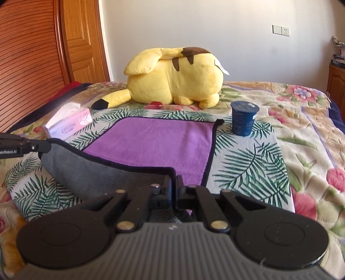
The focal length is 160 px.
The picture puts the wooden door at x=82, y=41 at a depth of 1.244 meters.
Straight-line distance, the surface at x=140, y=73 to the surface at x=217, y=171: 0.443 meters.
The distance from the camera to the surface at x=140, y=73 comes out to 0.531 meters.
